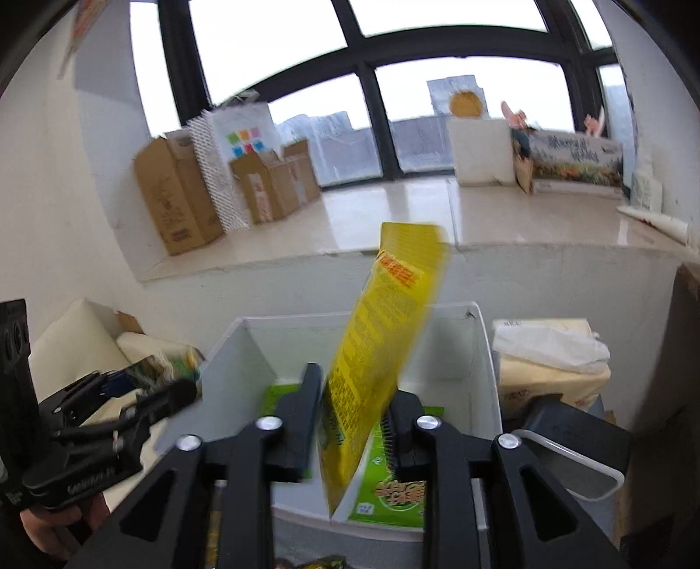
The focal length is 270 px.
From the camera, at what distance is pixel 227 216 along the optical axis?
0.743 meters

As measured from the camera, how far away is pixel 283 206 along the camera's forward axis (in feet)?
2.255

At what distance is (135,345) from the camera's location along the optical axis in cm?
85.3

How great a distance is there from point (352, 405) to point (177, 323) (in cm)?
81.8

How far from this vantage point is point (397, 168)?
31.37 inches

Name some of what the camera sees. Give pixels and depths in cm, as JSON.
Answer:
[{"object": "white box", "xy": [486, 350], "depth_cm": 19.5}, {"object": "yellow packet", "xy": [381, 342], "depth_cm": 8.7}]

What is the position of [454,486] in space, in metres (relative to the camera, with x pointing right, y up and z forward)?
(0.027, -0.045, 0.051)

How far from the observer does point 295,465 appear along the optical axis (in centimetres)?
6.5

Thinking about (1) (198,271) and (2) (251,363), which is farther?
(1) (198,271)

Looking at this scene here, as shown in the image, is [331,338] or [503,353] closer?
[503,353]

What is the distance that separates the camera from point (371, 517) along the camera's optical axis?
19.3 centimetres

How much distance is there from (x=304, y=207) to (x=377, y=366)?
76.2cm

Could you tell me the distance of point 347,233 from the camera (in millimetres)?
469

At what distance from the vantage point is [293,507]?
0.714 feet

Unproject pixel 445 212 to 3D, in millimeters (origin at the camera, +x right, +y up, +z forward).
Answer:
(185, 166, 452)

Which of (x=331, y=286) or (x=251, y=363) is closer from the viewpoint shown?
(x=251, y=363)

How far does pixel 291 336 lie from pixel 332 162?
0.764 metres

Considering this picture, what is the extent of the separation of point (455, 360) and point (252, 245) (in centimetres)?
48.3
